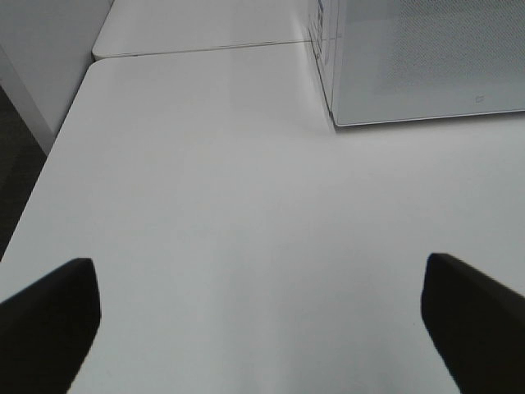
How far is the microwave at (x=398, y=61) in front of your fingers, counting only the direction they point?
~0.347 m.
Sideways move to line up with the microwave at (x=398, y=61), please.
Right by 0.152 m.
